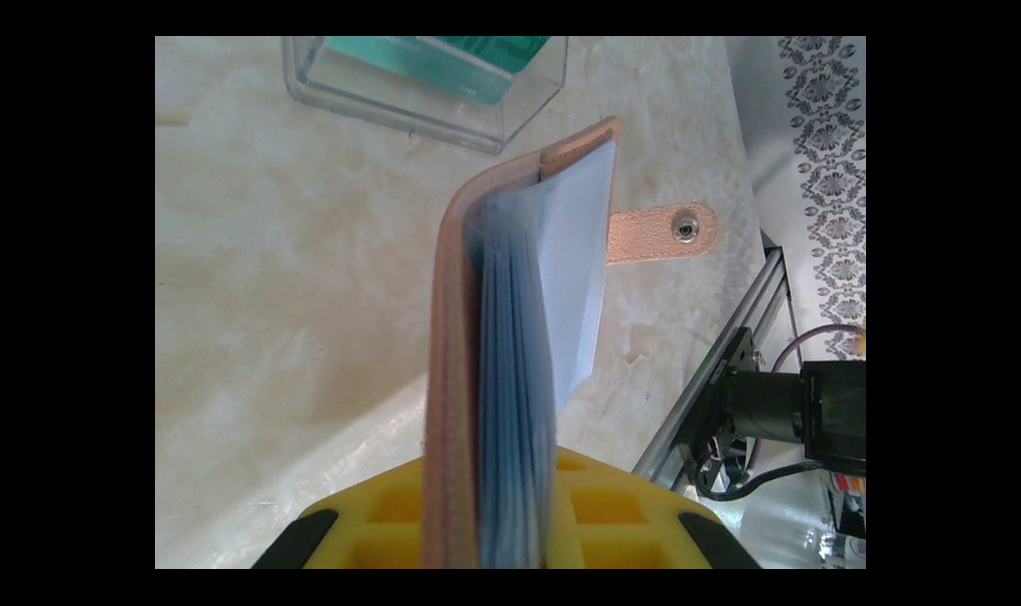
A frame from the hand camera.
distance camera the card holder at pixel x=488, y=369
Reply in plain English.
Maybe 0.058 m.
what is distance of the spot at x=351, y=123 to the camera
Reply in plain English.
About 0.171 m.
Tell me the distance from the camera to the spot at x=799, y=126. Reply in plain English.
The camera is 0.549 m from the spot at x=799, y=126.
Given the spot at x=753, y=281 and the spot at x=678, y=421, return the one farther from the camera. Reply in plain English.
Looks like the spot at x=753, y=281.
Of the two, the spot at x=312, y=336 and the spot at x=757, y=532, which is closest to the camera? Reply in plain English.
The spot at x=312, y=336, it seems.
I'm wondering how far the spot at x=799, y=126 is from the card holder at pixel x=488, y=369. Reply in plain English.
It comes to 0.664 m.
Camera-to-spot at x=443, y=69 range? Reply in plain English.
Somewhere near 0.186 m.
